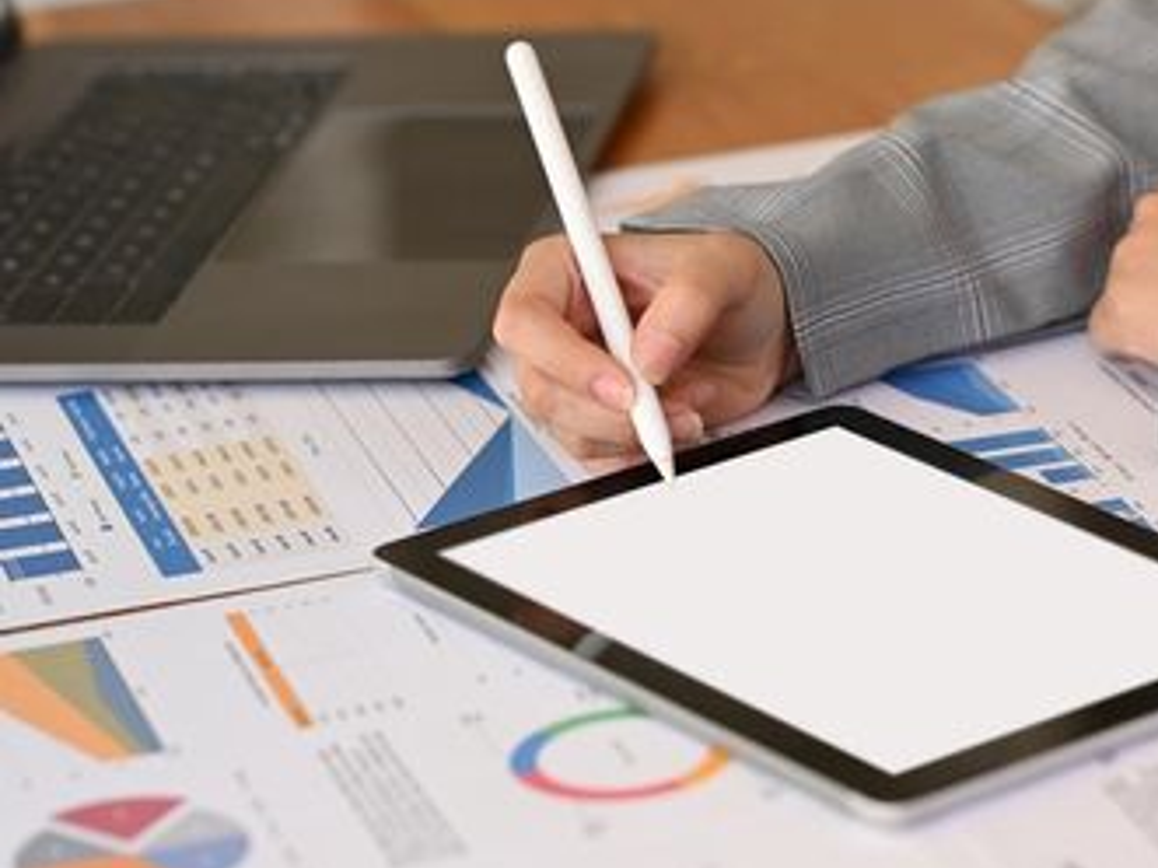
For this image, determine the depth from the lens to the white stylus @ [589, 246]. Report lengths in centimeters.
approximately 144.2 cm
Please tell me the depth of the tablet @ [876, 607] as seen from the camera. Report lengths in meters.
approximately 1.329 m
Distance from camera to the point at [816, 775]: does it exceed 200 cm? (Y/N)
N
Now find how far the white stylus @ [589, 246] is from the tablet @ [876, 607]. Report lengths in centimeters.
approximately 17.4 cm
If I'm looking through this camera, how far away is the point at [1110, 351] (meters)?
approximately 1.542 m
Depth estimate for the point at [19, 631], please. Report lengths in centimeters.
approximately 134.8 cm
